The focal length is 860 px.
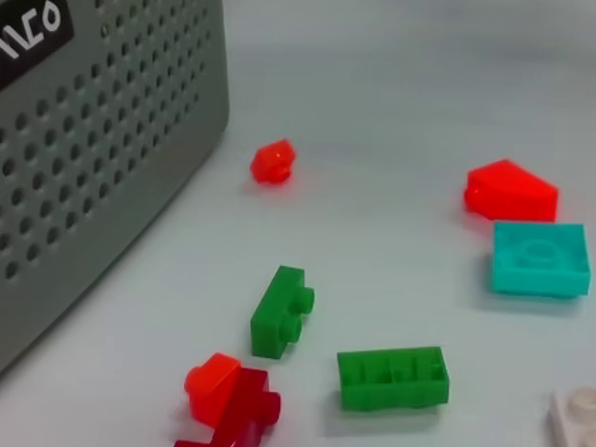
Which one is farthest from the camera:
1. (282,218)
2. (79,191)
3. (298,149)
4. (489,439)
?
(298,149)

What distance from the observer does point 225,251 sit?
0.34 meters

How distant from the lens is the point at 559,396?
9.88 inches

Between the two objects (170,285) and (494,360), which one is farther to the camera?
(170,285)

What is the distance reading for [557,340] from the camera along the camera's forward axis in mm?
285

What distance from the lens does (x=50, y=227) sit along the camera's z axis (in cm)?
27.9

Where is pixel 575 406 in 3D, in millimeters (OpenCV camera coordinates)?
(78, 51, 245)

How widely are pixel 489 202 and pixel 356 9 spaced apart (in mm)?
269

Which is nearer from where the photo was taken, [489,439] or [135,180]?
[489,439]

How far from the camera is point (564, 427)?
0.24 metres

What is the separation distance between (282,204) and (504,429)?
151 mm

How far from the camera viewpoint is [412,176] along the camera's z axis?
15.07 inches

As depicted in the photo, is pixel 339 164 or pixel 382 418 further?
pixel 339 164

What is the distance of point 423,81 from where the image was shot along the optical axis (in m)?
0.47

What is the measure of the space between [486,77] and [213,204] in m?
0.18

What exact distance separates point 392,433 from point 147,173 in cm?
14.4

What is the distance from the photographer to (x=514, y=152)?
39.6 cm

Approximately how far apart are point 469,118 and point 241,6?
23.1 cm

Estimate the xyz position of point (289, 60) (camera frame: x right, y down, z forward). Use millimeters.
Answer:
(-5, -96, 508)

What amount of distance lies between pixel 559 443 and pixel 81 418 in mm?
142

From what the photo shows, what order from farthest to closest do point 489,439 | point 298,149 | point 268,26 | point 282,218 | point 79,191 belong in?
1. point 268,26
2. point 298,149
3. point 282,218
4. point 79,191
5. point 489,439

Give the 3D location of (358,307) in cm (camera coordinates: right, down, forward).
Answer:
(2.2, 3.0, 30.5)

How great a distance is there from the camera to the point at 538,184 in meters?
0.34
